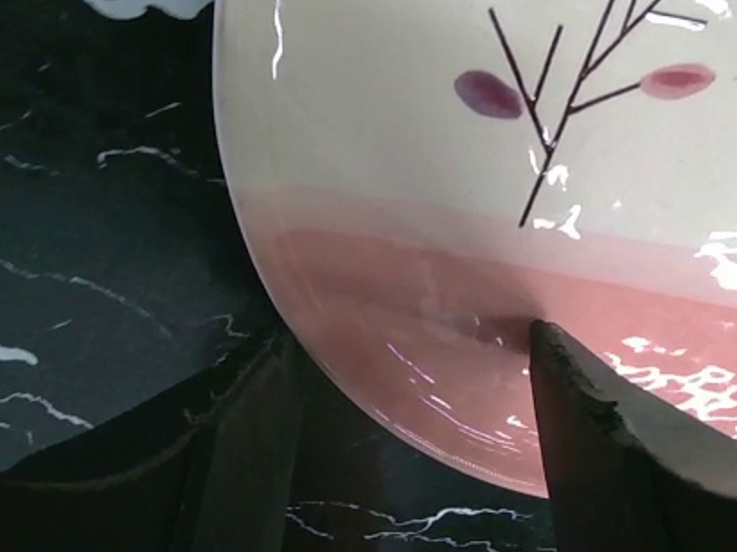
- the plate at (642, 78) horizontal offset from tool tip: 39 millimeters right
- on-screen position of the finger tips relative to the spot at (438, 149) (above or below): below
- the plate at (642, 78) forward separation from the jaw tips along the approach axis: 22 millimeters
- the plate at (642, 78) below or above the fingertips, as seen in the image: above
